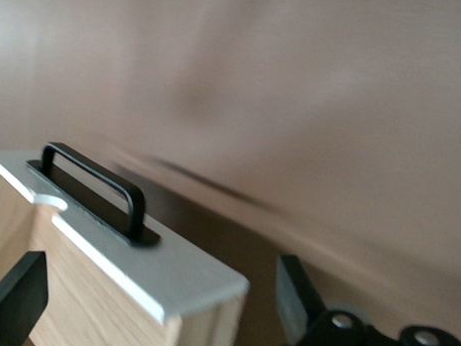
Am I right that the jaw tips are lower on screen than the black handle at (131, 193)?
yes
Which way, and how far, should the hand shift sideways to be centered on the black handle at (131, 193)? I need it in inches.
left by 1.3
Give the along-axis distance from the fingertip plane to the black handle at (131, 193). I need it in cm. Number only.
13.0
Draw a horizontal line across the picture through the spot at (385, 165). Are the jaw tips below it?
yes
